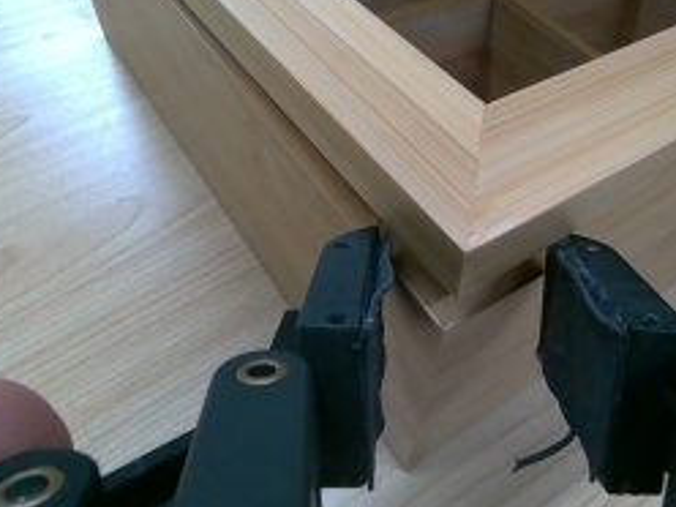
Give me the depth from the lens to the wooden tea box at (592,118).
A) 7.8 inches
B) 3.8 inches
B) 3.8 inches
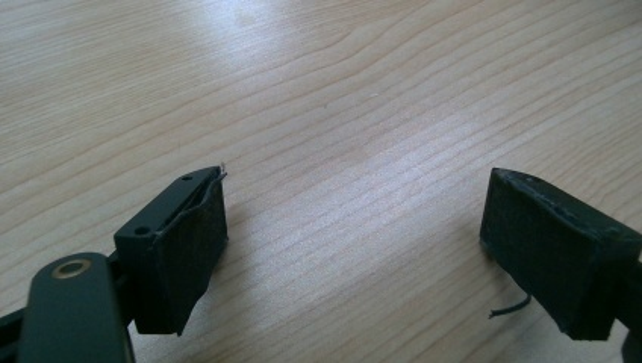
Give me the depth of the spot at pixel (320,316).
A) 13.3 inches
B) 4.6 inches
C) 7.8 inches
B) 4.6 inches
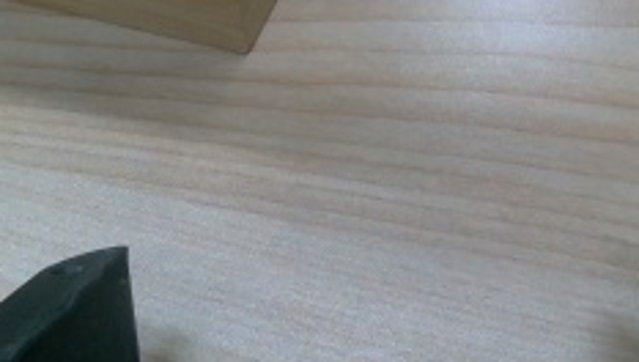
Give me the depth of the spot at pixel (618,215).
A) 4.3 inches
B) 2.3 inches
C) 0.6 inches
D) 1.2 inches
A) 4.3 inches
